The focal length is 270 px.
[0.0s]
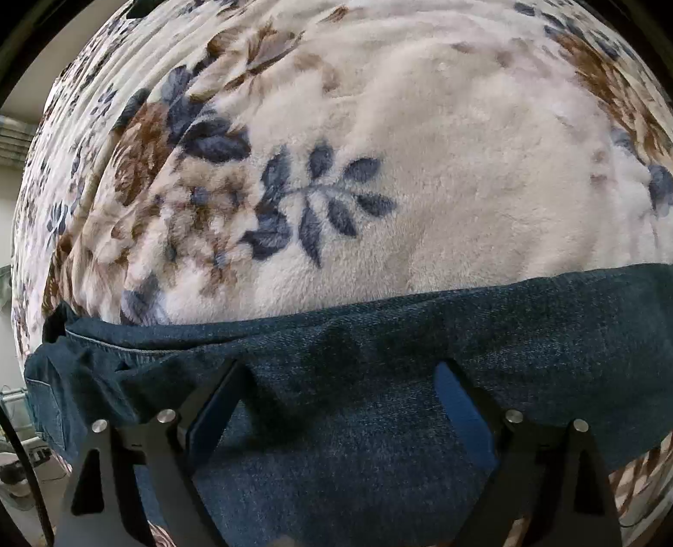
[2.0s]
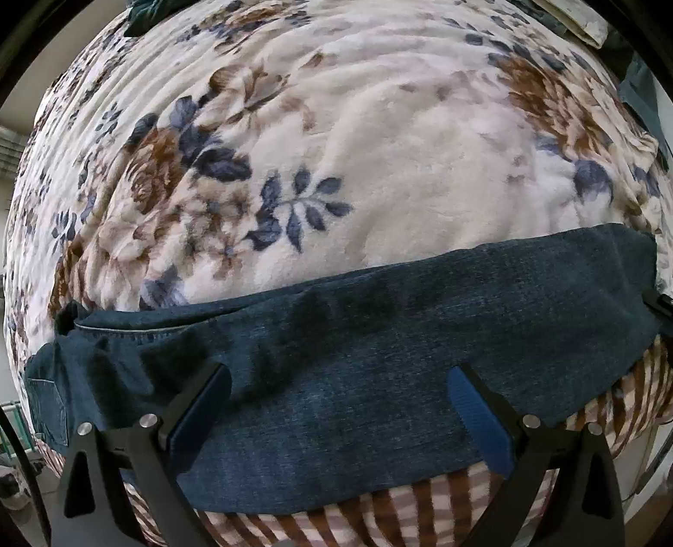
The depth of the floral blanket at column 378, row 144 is 16.4 centimeters.
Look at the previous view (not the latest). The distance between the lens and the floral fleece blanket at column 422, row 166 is 10.5 centimeters.
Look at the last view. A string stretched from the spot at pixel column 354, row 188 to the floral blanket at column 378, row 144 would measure 3.8 centimeters.
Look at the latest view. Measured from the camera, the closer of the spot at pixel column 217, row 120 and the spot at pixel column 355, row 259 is the spot at pixel column 355, row 259.
